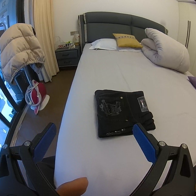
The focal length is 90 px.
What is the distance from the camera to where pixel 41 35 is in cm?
100.6

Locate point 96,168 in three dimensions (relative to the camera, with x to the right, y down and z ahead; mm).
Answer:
(-5, 253, 267)

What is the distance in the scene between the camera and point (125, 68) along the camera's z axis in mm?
836

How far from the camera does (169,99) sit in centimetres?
52.9

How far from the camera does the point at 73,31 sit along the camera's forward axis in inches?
55.73

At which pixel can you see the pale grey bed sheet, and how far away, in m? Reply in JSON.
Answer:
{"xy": [127, 75], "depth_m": 0.742}

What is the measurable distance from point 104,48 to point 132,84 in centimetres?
89.6

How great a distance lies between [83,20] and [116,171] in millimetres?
1914

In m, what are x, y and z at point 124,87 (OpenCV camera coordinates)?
(0.184, -0.070, 0.617)

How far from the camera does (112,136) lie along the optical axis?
34.6cm

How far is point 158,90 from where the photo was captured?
604 millimetres

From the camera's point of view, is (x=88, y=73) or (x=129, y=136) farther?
(x=88, y=73)

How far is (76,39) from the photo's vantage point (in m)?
1.534

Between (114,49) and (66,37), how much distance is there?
99.9 cm

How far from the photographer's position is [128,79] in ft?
2.273

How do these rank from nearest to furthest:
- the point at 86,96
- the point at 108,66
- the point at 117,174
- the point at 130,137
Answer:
the point at 117,174
the point at 130,137
the point at 86,96
the point at 108,66

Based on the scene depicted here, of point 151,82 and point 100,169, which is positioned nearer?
point 100,169

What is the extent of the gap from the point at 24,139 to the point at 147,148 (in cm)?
150.5
